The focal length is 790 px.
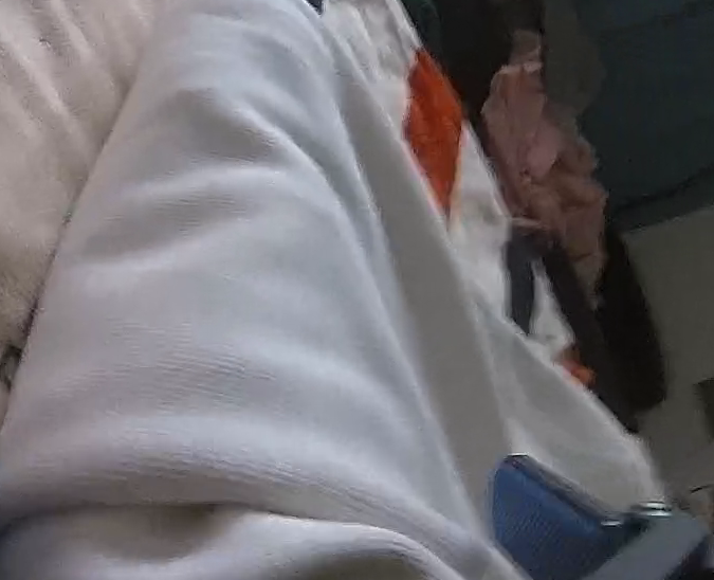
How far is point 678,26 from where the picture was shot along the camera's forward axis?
1.871m

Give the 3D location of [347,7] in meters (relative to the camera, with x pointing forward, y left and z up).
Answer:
(0.595, 0.004, 0.220)

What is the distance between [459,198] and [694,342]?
159.8 cm

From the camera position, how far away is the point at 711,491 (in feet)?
4.974

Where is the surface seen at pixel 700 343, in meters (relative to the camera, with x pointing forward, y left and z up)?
(2.014, -0.940, -0.146)

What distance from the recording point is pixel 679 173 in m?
2.217

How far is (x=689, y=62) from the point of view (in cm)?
195.2

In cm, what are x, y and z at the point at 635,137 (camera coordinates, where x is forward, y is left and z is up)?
(213.3, -80.0, 42.5)

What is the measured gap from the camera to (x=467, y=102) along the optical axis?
1473 millimetres

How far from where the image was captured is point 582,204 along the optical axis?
167.4 cm

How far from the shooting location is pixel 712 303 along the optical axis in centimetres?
207.9

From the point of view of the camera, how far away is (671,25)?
1869 millimetres

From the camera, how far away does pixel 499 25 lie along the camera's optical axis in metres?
1.485
